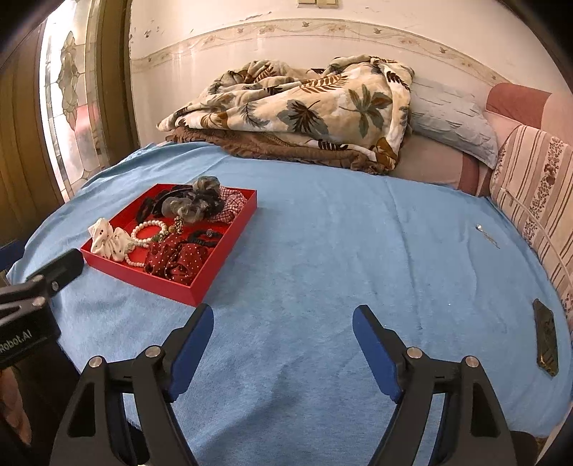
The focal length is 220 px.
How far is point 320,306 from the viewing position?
0.240 meters

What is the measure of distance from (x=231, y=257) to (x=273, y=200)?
17.5cm

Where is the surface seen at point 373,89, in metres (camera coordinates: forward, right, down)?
(0.464, 0.256, -0.446)

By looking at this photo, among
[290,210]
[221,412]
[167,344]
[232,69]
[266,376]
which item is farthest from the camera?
[232,69]

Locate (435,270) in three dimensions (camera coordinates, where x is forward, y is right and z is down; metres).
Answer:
(0.284, 0.240, 0.036)

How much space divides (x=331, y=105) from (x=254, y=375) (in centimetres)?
62.2

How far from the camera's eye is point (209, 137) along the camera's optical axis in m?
0.697

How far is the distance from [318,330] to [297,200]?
0.922 ft

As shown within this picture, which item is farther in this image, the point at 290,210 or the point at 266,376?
the point at 290,210

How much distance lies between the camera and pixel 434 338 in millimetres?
195

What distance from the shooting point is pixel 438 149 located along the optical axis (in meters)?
0.517

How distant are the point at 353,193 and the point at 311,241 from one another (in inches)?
8.12

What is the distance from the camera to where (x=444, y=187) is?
540 millimetres

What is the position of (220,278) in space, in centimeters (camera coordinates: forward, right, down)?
(26.9, -7.9, 3.9)

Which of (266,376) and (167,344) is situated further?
(266,376)

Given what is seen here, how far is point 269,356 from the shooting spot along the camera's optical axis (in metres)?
0.190

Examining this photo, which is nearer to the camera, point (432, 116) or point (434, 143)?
point (432, 116)

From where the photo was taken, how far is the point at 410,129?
0.477 m

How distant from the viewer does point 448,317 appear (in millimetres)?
215

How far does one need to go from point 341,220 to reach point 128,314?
1.193 feet

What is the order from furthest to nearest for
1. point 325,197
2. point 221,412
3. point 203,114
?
point 203,114 → point 325,197 → point 221,412

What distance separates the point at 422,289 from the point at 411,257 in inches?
2.61

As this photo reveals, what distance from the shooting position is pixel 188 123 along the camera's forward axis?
2.190 feet
